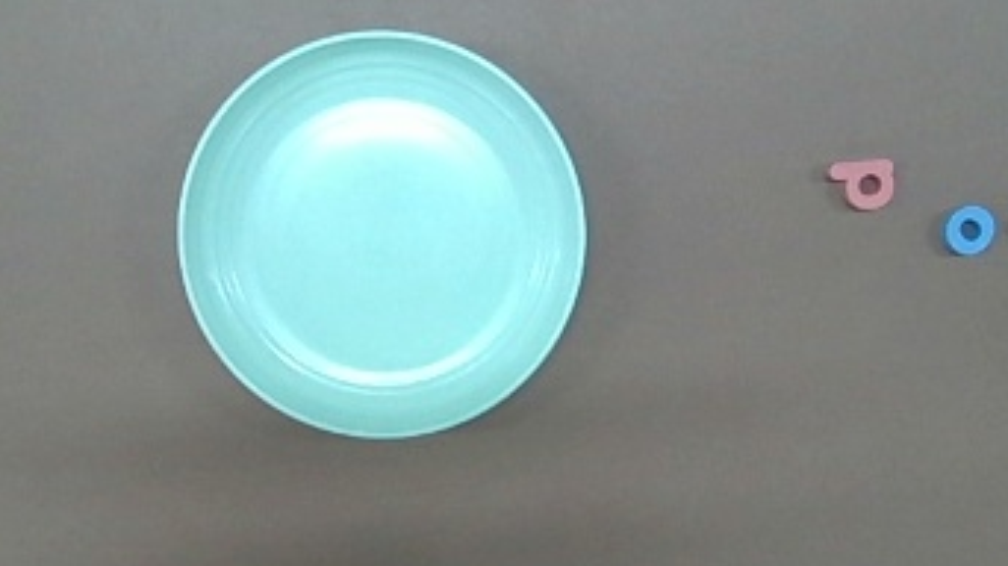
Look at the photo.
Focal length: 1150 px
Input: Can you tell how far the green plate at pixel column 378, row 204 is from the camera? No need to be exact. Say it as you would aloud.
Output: Twenty-three inches
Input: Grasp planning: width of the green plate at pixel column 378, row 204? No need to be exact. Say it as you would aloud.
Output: Eight inches
